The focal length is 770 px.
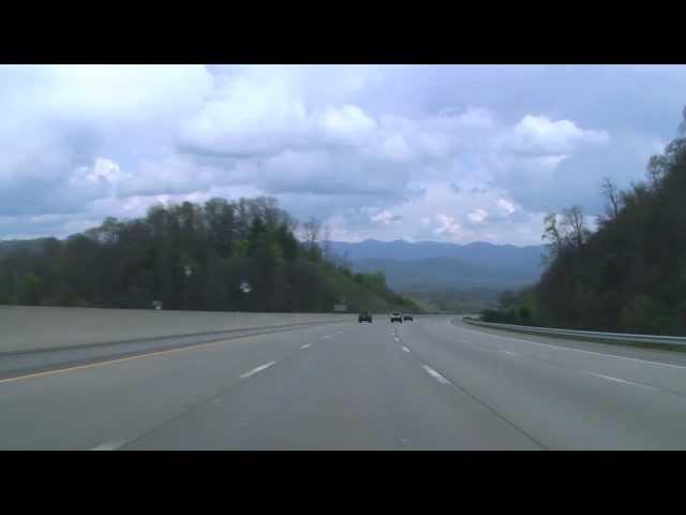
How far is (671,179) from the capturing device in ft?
222

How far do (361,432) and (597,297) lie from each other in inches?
2755

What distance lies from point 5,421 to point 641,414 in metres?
10.0

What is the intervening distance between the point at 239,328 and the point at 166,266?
2642 cm

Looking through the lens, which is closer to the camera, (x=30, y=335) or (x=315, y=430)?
(x=315, y=430)

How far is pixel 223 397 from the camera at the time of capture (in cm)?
1452

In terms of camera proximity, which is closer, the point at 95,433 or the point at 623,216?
the point at 95,433

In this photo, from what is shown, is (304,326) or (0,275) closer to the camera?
(0,275)

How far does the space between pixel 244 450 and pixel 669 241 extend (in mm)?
66173

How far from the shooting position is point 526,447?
9.64 meters

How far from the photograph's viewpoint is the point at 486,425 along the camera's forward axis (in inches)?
454

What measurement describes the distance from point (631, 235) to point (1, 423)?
2770 inches

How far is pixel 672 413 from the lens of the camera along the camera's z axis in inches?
513

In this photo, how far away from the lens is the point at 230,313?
51062mm

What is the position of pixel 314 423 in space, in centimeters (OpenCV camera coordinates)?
(-42, 248, 1156)

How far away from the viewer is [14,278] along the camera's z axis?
5025cm

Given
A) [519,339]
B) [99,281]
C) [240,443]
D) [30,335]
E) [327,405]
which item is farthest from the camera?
[99,281]

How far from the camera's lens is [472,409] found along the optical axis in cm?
1331

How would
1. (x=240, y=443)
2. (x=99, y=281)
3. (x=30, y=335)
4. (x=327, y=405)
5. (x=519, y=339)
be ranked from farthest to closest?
(x=99, y=281), (x=519, y=339), (x=30, y=335), (x=327, y=405), (x=240, y=443)

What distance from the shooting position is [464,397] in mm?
15031

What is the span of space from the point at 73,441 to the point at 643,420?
28.0 ft

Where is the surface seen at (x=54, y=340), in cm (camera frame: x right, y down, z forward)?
(-924, 266, 2473)

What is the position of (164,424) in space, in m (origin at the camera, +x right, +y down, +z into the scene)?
(-2.60, 2.43, 11.28)
